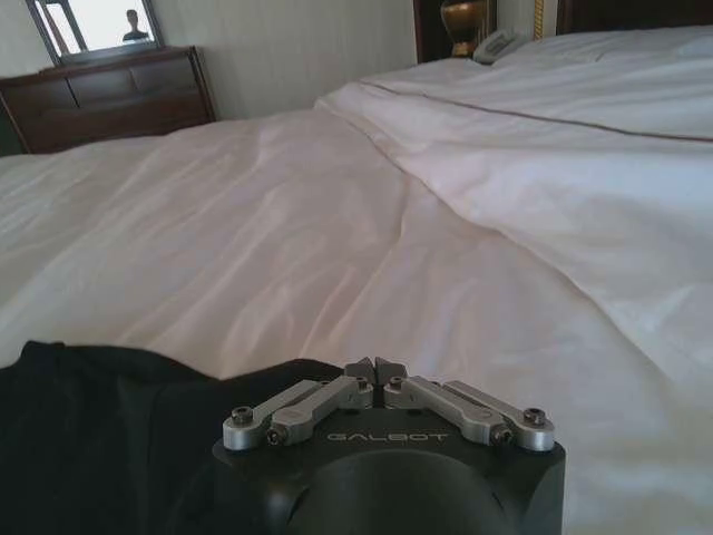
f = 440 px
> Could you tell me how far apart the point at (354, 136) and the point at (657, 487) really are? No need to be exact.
In the real scene, the point at (354, 136) and the point at (657, 487) are separated by 81cm, point to point.
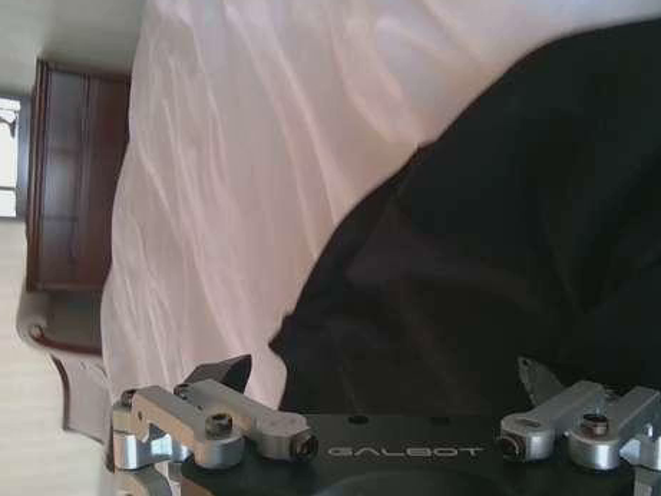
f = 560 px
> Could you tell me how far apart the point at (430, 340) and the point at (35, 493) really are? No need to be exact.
In the real scene, the point at (430, 340) and the point at (35, 493) are separated by 436cm, point to point.
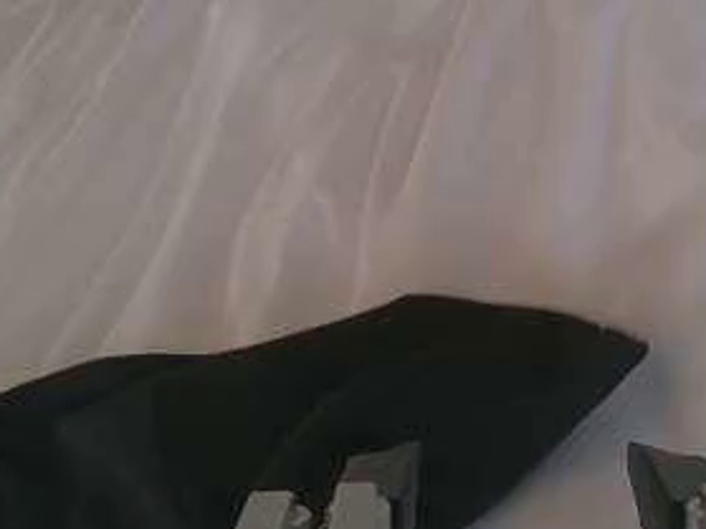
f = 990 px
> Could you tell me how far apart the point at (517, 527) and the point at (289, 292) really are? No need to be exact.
In the real scene, the point at (517, 527) and the point at (289, 292) are separated by 17cm, point to point.
